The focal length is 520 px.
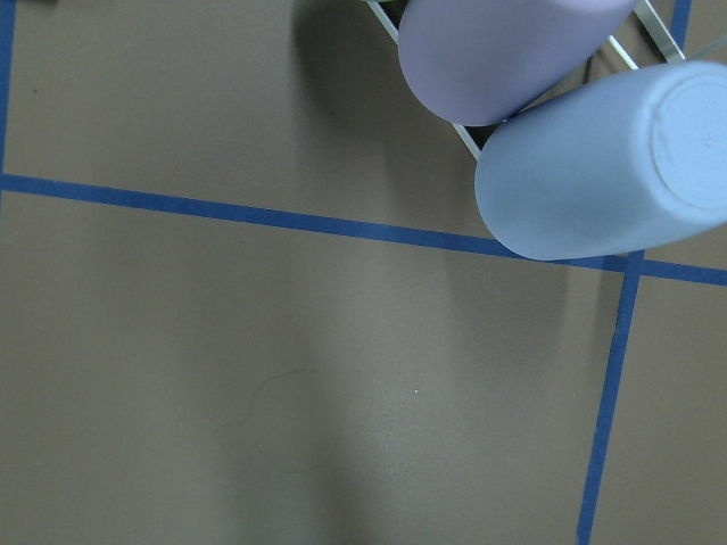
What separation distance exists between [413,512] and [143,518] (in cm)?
17.6

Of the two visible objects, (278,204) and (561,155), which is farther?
(278,204)

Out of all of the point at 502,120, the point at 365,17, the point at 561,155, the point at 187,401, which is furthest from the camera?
the point at 187,401

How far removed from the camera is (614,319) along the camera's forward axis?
1.087 ft

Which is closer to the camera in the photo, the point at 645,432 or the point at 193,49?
the point at 193,49

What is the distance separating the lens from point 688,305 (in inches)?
13.02

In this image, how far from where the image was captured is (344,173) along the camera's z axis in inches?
12.59

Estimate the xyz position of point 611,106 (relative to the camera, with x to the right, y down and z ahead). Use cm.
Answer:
(8.2, -5.5, 17.3)

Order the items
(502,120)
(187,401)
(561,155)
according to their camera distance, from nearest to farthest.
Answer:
(561,155), (502,120), (187,401)

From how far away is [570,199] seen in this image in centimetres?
19.1

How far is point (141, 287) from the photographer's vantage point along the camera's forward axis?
0.326 m

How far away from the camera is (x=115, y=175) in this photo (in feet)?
1.046

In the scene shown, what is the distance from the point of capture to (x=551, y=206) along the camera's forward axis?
0.203 meters

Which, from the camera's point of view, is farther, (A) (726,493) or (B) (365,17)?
(A) (726,493)

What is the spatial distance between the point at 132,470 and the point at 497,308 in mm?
256

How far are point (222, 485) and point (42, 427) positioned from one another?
120mm

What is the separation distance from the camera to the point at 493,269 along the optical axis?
1.073 ft

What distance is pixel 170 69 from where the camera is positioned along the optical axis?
1.025 ft

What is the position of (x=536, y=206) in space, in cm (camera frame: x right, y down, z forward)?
(7.0, -2.7, 21.3)

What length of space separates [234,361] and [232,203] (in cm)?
9.9

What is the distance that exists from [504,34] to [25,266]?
0.305 meters

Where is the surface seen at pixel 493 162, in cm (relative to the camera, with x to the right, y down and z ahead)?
(6.0, -5.1, 24.4)

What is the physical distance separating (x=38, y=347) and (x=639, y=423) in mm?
387
